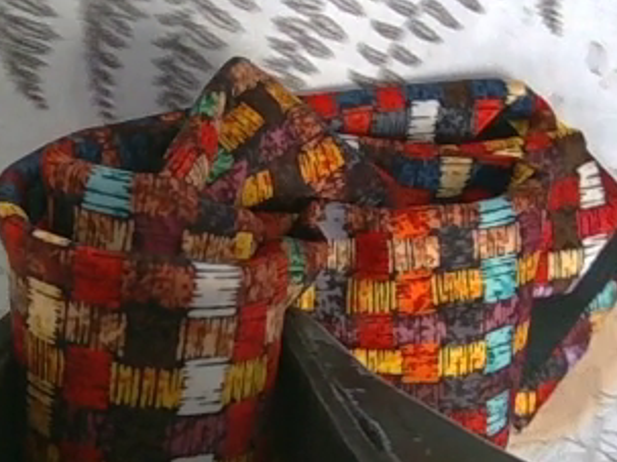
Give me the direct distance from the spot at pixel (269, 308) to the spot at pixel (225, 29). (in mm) Approx. 66 millimetres.
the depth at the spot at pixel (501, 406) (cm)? Approx. 16.4 centimetres.
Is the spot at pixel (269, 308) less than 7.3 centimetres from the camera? No.
